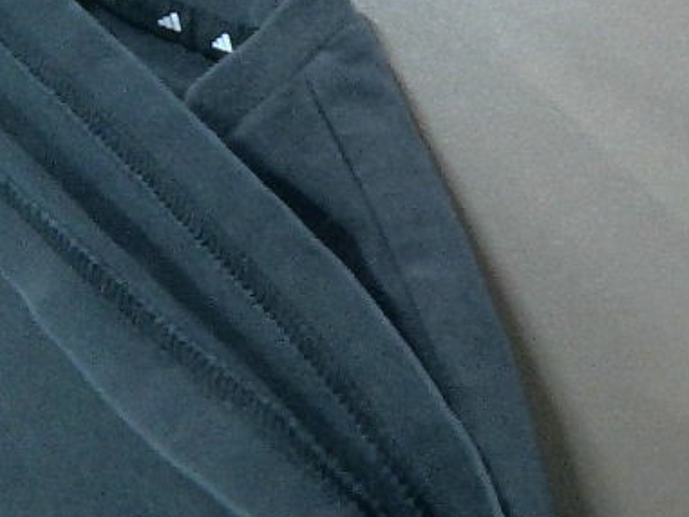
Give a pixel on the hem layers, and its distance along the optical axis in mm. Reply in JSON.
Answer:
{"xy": [396, 505], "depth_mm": 184}

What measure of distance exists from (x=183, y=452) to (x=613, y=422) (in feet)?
0.33

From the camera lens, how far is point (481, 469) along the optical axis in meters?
0.18

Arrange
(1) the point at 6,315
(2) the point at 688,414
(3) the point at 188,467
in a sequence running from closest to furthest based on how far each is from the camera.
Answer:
(2) the point at 688,414 → (3) the point at 188,467 → (1) the point at 6,315

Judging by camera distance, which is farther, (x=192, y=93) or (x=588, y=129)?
(x=192, y=93)

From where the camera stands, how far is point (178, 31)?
0.22 metres

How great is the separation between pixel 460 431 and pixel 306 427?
0.04 metres

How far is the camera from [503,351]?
0.19 m

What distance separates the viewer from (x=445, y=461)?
0.18 meters

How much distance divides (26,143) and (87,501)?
0.09 metres

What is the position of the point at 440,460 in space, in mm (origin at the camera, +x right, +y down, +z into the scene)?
(21, 44, 183)

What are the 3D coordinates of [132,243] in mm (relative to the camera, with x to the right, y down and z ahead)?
(-52, -4, 214)

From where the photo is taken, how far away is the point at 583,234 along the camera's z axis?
0.19 meters

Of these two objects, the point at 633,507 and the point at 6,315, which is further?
the point at 6,315

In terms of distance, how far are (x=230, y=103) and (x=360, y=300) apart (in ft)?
0.20

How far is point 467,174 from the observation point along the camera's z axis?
20.2cm

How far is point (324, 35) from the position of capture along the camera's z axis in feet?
0.69

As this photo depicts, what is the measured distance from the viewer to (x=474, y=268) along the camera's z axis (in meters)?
0.20
